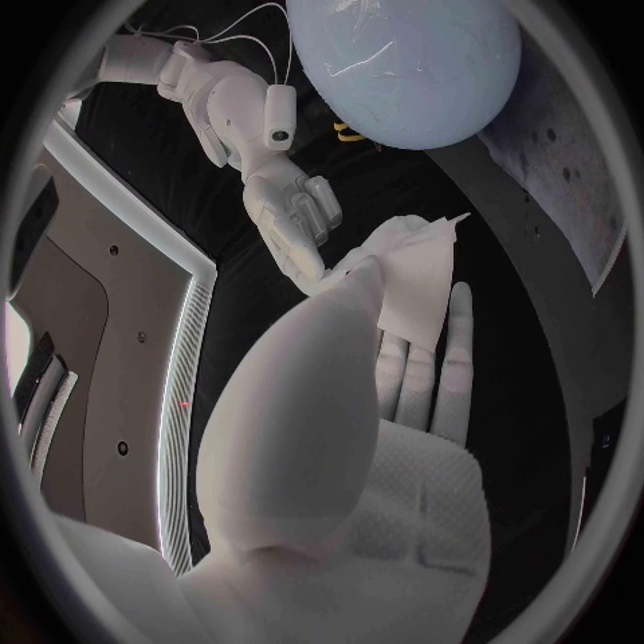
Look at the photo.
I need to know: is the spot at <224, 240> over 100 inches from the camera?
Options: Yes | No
No
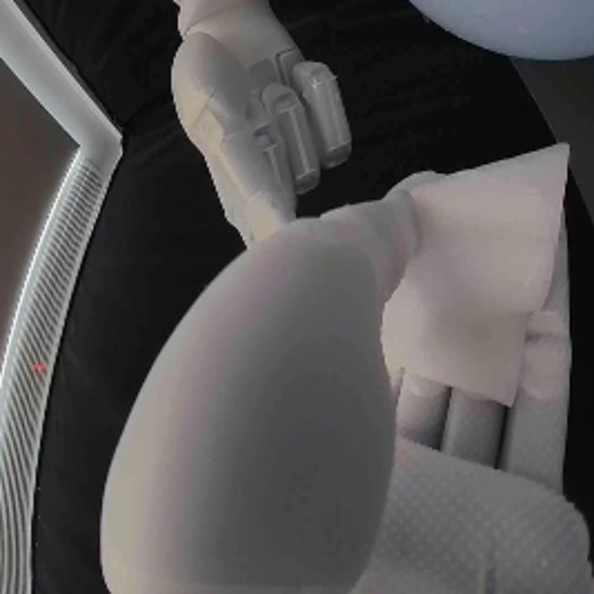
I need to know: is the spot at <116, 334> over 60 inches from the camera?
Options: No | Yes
No
